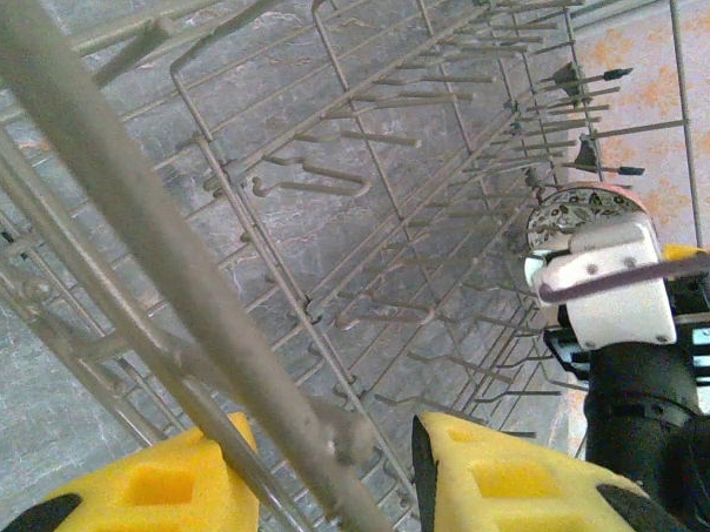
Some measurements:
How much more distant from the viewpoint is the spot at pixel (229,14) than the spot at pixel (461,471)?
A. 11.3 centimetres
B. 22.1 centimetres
B. 22.1 centimetres
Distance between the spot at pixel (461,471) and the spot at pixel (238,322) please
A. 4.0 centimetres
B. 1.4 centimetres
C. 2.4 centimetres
A. 4.0 centimetres
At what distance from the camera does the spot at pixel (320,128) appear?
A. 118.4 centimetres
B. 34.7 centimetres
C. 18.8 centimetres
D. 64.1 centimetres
B. 34.7 centimetres
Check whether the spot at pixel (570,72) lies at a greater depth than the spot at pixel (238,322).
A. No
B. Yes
B. Yes
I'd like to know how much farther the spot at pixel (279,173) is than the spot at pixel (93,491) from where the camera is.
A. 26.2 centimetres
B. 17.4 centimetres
A. 26.2 centimetres
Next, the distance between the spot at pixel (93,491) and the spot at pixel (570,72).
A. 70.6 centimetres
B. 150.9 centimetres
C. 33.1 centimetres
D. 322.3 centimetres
A. 70.6 centimetres
